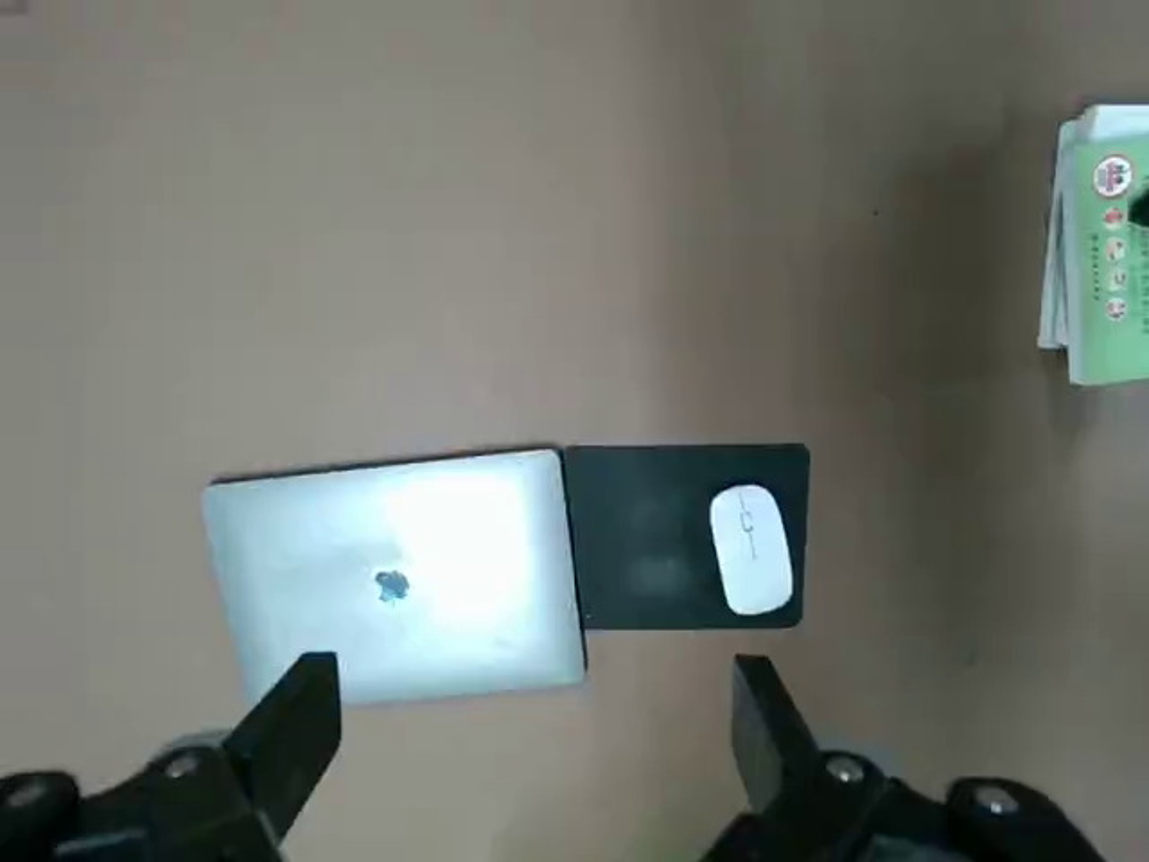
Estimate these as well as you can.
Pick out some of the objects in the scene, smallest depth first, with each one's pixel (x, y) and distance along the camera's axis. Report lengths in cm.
green book: [1105, 255]; 51.1 cm
white computer mouse: [747, 528]; 56.4 cm
silver laptop: [455, 575]; 58.8 cm
black mouse pad: [645, 557]; 59.3 cm

